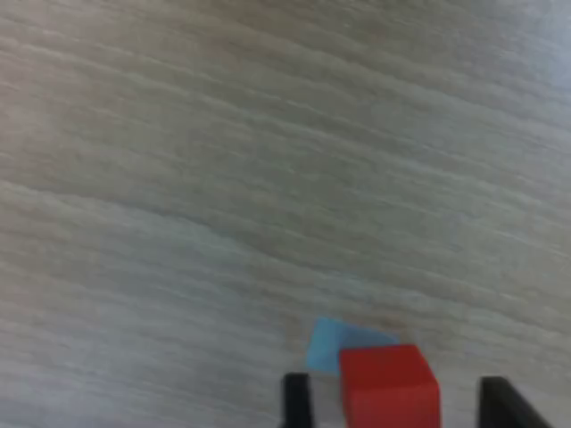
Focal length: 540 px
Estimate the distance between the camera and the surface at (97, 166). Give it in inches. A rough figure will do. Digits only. 6
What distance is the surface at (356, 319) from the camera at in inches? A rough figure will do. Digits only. 7
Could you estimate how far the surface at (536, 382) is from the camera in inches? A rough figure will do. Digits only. 7
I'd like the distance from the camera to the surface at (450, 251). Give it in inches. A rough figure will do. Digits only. 7
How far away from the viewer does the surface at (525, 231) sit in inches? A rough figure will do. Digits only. 7
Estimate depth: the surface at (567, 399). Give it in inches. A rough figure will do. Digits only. 7
